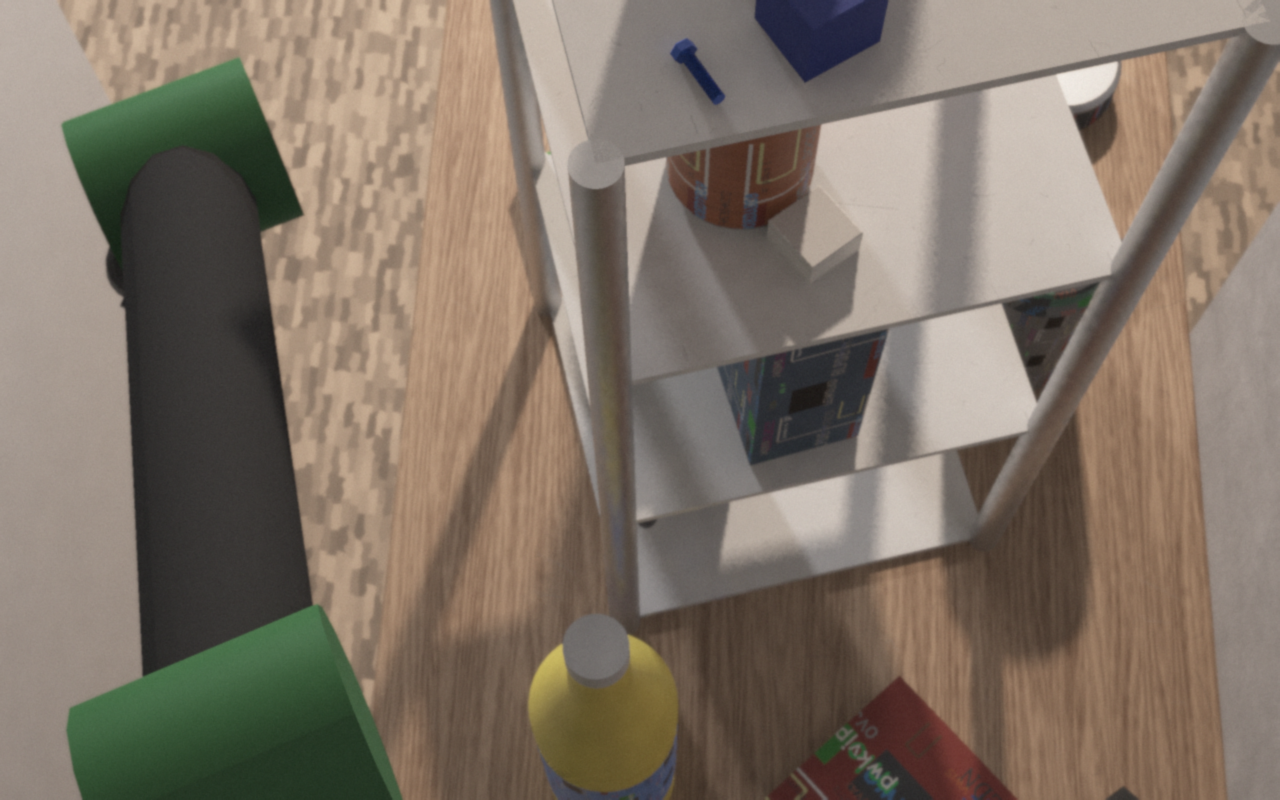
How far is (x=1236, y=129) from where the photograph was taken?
0.637 m

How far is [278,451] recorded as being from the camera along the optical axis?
2.041ft

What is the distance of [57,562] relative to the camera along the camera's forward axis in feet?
4.588

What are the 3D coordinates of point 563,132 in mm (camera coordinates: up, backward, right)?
(121, -789, -35)

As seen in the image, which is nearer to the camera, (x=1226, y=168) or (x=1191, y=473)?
(x=1191, y=473)

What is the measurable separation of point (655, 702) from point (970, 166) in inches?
11.78

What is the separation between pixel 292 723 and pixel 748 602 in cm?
60.5

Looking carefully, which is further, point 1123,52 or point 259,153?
point 259,153

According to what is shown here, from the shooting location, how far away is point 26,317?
4.306ft

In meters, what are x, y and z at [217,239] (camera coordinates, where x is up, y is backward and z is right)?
(0.064, -0.692, -0.168)

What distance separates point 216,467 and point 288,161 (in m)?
1.586

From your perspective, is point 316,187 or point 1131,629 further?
point 316,187

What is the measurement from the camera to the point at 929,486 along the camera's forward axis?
1.115m

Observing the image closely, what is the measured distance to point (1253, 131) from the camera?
6.988 feet

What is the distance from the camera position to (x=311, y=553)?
1.933 meters

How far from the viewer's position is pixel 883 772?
3.386 feet

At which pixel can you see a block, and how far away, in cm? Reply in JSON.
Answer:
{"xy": [814, 234], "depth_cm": 74.9}

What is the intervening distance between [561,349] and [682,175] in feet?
1.374
